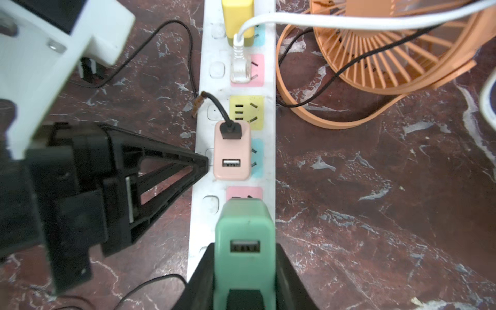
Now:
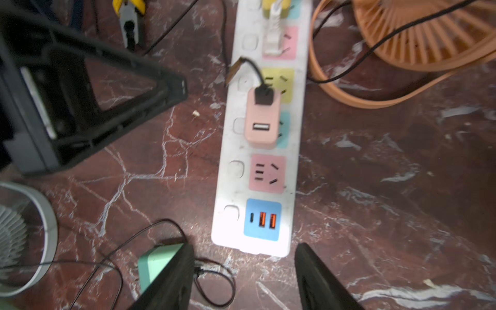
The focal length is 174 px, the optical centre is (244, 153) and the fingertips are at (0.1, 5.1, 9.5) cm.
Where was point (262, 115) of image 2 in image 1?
[232, 150]
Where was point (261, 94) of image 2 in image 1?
[227, 131]
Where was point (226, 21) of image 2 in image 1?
[193, 48]
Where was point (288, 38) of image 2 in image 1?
[255, 65]
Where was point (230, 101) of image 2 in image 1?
[200, 131]
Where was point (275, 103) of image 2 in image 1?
[244, 136]
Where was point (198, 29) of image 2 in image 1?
[163, 57]
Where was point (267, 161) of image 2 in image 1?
[243, 193]
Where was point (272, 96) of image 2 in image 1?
[240, 130]
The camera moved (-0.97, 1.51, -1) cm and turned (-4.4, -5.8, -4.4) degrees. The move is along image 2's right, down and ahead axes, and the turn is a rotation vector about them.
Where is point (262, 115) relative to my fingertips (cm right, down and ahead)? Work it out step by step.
Same point in image 1: (232, 150)
Lens distortion: small, but non-square pixels can throw off triangulation
Depth ~ 13.1 cm
Right of the camera ~ 1.4 cm
Down from the camera ~ -2.6 cm
Offset = (right, down, depth) - fingertips = (1.4, -2.6, 13.1) - (0.1, 5.1, 9.5) = (1.3, -7.7, 3.6) cm
Is that point where the fingertips would close? no
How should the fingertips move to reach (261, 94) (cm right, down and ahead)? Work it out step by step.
Same point in image 1: (227, 131)
Lens distortion: small, but non-square pixels can throw off triangulation
Depth ~ 12.6 cm
Right of the camera ~ 1.3 cm
Down from the camera ~ -3.9 cm
Offset = (right, down, depth) - fingertips = (1.3, -3.9, 12.6) - (0.1, 5.1, 9.5) = (1.2, -9.0, 3.1) cm
Is that point where the fingertips would close? no
